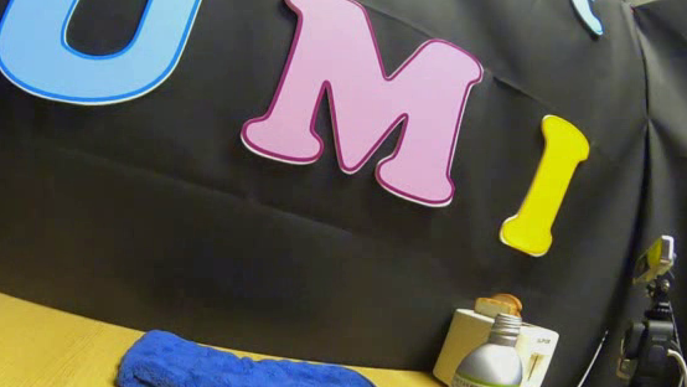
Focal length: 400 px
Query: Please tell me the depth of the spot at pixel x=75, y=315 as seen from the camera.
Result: 48.2 centimeters.
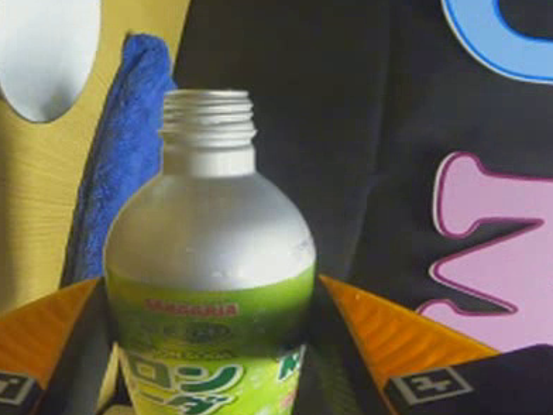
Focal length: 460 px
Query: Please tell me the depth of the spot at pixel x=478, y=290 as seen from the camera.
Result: 50.6 centimeters.
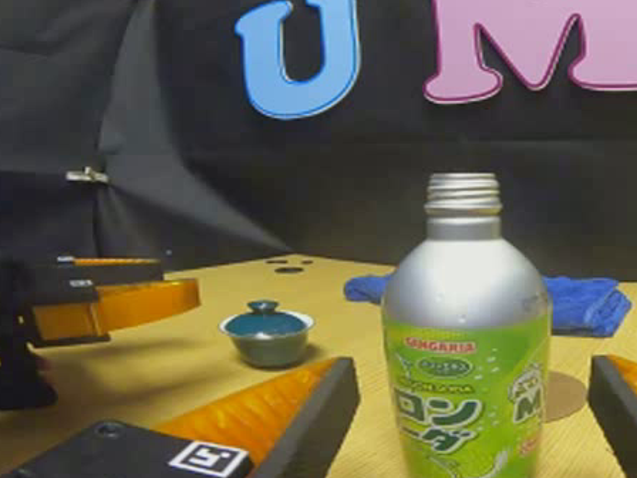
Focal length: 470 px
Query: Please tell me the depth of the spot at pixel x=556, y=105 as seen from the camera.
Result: 51.8 centimeters.
